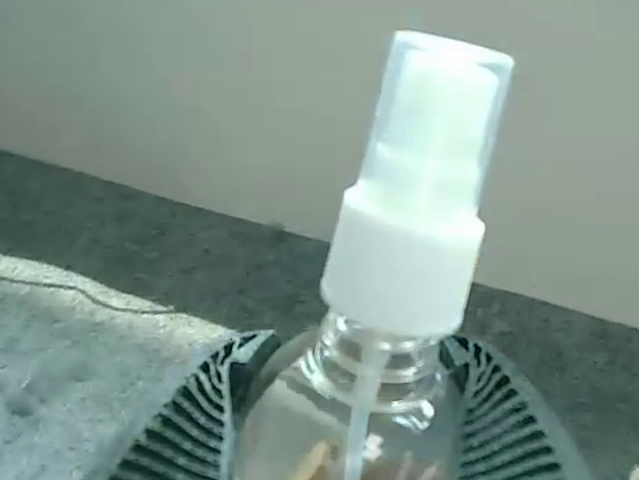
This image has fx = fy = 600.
Operator: Looking at this photo, is the spot at pixel (2, 90) or the spot at pixel (571, 26) farther from where the picture was taken?
Robot: the spot at pixel (2, 90)
Operator: From the camera's point of view, which is nearer: the spot at pixel (178, 112) or the spot at pixel (572, 460)?
Robot: the spot at pixel (572, 460)
Operator: For this image, determine the depth of the spot at pixel (630, 190). I need it in cm. A rough figure will do.
Robot: 29 cm
